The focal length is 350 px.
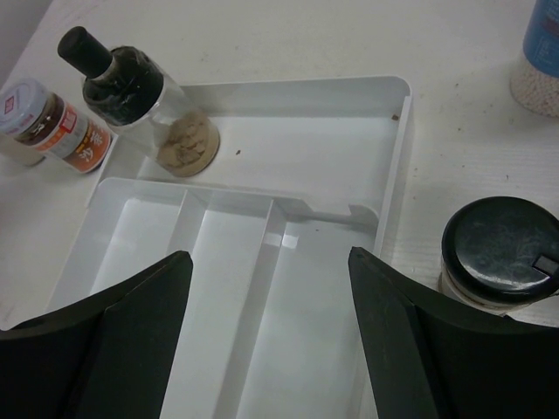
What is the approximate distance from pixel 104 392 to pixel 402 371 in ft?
0.234

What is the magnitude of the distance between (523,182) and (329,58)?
0.198m

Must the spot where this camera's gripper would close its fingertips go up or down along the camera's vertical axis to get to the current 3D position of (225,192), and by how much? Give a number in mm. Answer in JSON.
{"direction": "up", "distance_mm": 35}

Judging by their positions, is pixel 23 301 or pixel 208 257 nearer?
pixel 208 257

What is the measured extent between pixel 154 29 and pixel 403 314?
0.506 metres

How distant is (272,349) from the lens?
0.794 feet

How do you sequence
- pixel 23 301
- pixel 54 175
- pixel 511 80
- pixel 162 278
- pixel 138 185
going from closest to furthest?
pixel 162 278 → pixel 511 80 → pixel 138 185 → pixel 23 301 → pixel 54 175

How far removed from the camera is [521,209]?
4.92 inches

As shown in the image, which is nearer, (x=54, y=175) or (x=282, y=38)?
(x=282, y=38)

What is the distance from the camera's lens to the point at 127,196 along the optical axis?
0.343 m

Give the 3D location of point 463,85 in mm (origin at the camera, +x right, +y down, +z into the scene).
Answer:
(142, -99, 265)

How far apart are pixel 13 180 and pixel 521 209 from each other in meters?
0.555

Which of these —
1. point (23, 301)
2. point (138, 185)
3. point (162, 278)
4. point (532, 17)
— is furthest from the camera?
point (23, 301)

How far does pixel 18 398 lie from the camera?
0.057m

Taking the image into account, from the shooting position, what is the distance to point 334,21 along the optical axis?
0.342 metres

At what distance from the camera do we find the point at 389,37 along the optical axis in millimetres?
309

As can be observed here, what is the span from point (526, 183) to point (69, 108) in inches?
16.17

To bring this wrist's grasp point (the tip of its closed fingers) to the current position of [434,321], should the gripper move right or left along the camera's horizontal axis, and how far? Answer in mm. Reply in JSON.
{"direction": "right", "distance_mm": 37}

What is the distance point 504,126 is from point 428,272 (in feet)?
0.394

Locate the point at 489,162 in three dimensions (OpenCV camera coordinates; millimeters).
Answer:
(145, -35, 237)

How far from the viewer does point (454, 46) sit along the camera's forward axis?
0.281m

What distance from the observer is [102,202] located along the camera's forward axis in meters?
0.324

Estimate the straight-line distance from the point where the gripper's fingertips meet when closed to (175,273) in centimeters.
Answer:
4.1

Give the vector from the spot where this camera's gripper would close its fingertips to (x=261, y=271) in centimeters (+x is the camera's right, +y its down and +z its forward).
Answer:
(-0.9, 2.3, 10.0)

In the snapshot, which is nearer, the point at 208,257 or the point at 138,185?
the point at 208,257

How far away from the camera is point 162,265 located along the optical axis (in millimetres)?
121

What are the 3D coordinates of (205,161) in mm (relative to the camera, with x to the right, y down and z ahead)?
(-71, -48, 324)
